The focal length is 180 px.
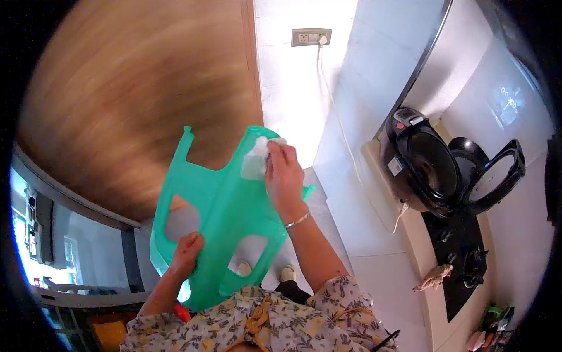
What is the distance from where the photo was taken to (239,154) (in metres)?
0.355

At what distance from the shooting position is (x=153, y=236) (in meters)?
0.422

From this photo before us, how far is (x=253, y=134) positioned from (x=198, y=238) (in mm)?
238

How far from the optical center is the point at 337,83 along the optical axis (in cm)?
70.7

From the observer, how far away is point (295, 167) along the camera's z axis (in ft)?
1.003

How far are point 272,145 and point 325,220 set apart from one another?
112.2 centimetres

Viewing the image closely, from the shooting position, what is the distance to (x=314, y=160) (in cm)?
141.7

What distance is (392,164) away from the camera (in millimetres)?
460

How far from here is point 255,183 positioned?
0.348 meters

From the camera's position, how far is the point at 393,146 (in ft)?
1.454

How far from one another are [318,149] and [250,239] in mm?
771

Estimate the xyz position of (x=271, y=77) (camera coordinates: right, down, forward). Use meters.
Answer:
(-0.058, -0.407, 0.626)

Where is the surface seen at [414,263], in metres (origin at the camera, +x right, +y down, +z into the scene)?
(0.439, 0.282, 0.448)

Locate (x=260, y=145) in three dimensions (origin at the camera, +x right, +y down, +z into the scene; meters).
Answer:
(-0.045, -0.062, 0.308)

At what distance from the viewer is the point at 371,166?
0.626 metres
